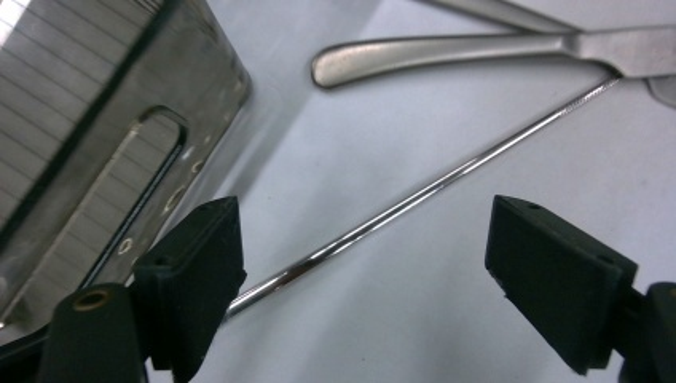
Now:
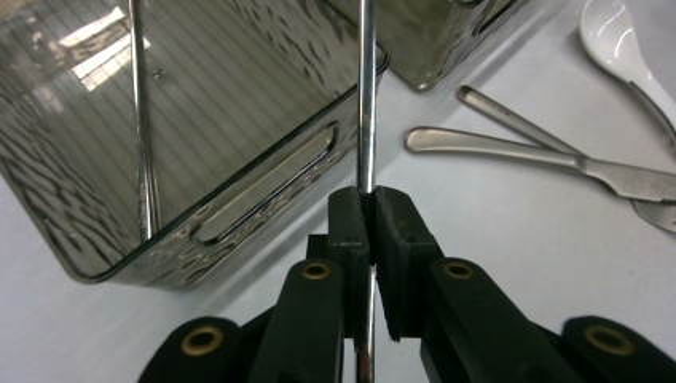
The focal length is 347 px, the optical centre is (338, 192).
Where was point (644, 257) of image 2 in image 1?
[663, 158]
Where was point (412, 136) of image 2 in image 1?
[319, 66]
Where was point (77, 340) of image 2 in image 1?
out of view
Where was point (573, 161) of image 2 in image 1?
[559, 44]
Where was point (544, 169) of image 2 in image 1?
[518, 65]
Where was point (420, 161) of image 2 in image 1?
[340, 100]
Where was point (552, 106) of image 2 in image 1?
out of view
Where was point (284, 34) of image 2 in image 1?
out of view
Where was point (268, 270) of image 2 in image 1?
hidden
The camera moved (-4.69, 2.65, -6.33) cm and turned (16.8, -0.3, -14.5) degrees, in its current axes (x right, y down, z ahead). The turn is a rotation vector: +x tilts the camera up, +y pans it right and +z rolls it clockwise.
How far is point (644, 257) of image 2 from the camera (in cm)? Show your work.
Match in image 1: (663, 158)
Lens distortion: small
With the camera's turn undone = (663, 158) rotated by (-16.8, 0.3, 14.5) degrees = (668, 348)
Parallax in y = 348 - 257 = 91 px
Pixels from centre = 348 - 192 = 156 px
Depth = (focal length * move down - pixels from centre * move ahead) / parallax = (347 * 2.65 - 156 * (-6.33)) / 91 = (919.55 - (-987.48)) / 91 = 1907.03 / 91 = 21.0 cm
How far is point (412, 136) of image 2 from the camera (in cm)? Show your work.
Match in image 1: (319, 66)
Lens distortion: small
With the camera's turn undone = (319, 66) rotated by (-16.8, 0.3, 14.5) degrees = (340, 171)
Parallax in x = 340 - 412 = -72 px
Pixels from centre = 340 - 338 = 2 px
Depth = (focal length * move right - pixels from centre * move ahead) / parallax = (347 * (-4.69) - 2 * (-6.33)) / (-72) = (-1627.43 - (-12.66)) / (-72) = -1614.77 / (-72) = 22.4 cm
